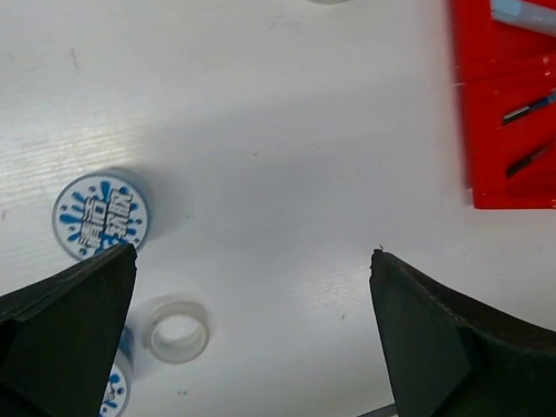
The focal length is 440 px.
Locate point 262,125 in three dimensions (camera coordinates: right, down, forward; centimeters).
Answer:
(-1.4, -7.2, 37.8)

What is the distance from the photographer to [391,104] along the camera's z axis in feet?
1.343

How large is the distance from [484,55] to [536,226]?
0.204 m

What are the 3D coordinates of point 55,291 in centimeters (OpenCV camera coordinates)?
(-5.1, 1.9, 9.8)

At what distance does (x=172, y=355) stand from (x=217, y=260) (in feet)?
0.299

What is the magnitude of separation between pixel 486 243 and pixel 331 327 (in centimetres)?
19.0

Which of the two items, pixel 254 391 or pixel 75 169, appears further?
pixel 254 391

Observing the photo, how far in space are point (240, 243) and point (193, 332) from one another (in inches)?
3.46

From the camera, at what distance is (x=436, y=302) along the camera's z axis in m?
0.096

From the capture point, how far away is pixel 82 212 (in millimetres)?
281

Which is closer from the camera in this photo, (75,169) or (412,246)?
(75,169)

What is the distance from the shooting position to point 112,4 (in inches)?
13.11

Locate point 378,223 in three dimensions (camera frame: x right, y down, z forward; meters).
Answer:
(0.097, 0.015, 0.421)

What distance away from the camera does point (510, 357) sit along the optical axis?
65mm

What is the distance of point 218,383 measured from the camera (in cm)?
39.6

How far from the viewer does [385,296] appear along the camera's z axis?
0.427 ft

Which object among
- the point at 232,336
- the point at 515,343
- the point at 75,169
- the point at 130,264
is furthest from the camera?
the point at 232,336

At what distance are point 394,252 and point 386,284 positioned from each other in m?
0.313

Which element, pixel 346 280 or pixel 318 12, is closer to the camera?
pixel 318 12

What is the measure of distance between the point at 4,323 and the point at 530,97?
1.639 feet

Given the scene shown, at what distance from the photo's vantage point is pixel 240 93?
369mm

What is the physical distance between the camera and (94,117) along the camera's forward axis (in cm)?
33.9

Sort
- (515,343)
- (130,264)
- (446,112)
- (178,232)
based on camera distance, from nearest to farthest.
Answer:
(515,343)
(130,264)
(178,232)
(446,112)
